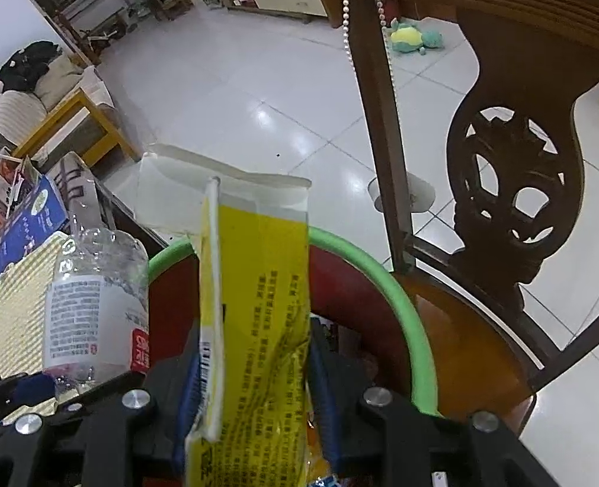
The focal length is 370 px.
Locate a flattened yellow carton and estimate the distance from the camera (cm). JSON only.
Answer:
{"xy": [254, 340], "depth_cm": 10.2}

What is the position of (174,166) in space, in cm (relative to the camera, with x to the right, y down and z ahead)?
(-4.0, -2.5, 11.1)

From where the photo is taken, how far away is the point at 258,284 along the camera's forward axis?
10.6 cm

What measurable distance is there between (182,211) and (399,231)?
470 mm

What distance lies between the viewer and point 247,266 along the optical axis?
106 mm

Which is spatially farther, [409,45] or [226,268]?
[409,45]

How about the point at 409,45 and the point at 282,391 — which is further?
the point at 409,45

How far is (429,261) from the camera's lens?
52.6 cm

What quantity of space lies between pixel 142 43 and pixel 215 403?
482.5 cm

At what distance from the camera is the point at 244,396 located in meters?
0.096

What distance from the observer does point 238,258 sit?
0.346 ft

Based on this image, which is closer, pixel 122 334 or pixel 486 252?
pixel 122 334

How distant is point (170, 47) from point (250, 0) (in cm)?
105.7

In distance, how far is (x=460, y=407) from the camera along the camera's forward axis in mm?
457

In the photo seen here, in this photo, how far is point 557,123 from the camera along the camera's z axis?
234mm

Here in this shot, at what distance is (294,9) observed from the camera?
2.235 m

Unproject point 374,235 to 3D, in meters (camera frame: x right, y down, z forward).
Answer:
(0.243, -0.026, 1.172)

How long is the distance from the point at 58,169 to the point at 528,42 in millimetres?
772
